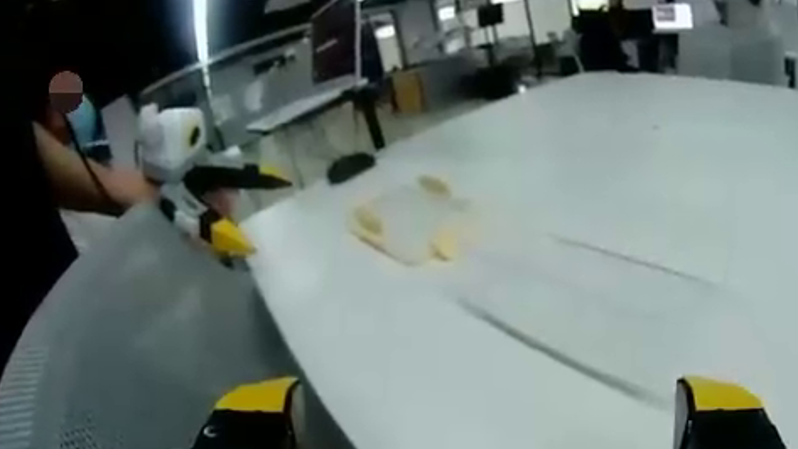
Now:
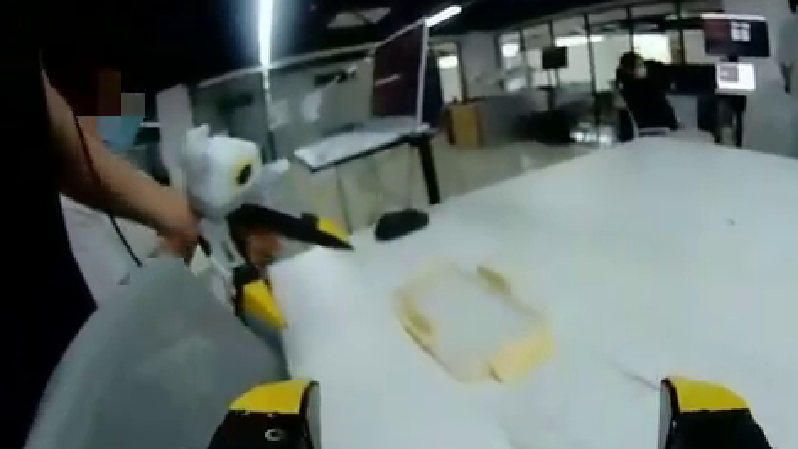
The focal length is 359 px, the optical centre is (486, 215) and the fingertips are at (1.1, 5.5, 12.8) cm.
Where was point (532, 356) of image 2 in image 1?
[474, 237]
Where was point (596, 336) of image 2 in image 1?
[532, 217]
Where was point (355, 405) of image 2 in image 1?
[317, 302]
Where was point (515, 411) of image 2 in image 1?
[462, 280]
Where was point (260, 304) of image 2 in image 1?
[228, 237]
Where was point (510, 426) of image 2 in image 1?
[457, 292]
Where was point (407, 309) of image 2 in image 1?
[358, 219]
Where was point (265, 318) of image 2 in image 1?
[234, 246]
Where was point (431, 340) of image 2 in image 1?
[380, 239]
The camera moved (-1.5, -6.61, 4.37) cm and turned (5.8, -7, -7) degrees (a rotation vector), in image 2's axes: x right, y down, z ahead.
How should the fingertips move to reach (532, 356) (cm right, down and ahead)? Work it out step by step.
Same point in image 1: (474, 237)
Lens distortion: too large to triangulate
Depth by eye ~ 29.2 cm
Right of the camera ~ 4.0 cm
Down from the camera ~ 12.3 cm
Offset = (right, down, depth) - fingertips = (4.0, 12.3, 29.2) - (1.1, 5.5, 12.8) = (2.9, 6.8, 16.4) cm
Between the fingers? no
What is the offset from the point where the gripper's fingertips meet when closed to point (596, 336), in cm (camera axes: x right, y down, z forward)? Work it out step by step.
Same point in image 1: (532, 217)
Lens distortion: too large to triangulate
Depth by eye ~ 30.4 cm
Right of the camera ~ 10.1 cm
Down from the camera ~ 11.1 cm
Offset = (right, down, depth) - fingertips = (10.1, 11.1, 30.4) - (1.1, 5.5, 12.8) = (9.0, 5.6, 17.6) cm
Between the fingers? no
